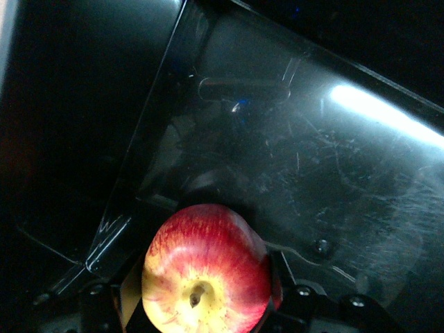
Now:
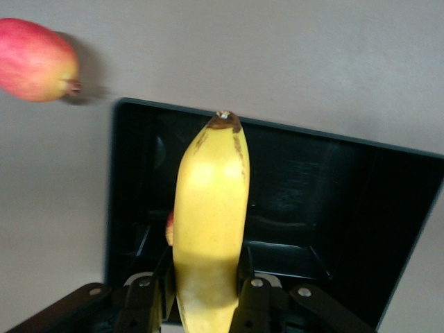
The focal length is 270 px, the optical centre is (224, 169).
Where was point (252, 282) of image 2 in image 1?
on the gripper
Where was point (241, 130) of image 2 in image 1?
moved
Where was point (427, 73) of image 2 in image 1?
out of view
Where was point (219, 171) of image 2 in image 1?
out of view
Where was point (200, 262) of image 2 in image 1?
out of view
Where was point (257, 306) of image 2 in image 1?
on the gripper
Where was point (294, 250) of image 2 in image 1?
out of view
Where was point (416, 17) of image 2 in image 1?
out of view
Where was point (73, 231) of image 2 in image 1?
out of view
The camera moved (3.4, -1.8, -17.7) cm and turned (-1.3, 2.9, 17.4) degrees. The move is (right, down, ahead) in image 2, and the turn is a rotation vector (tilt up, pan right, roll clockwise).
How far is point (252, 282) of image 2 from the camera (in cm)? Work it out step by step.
Same point in image 1: it moves with the camera, so can't triangulate
Depth ~ 11.8 cm
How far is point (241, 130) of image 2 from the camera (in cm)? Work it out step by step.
Same point in image 1: it moved, so can't triangulate
Depth ~ 13.0 cm
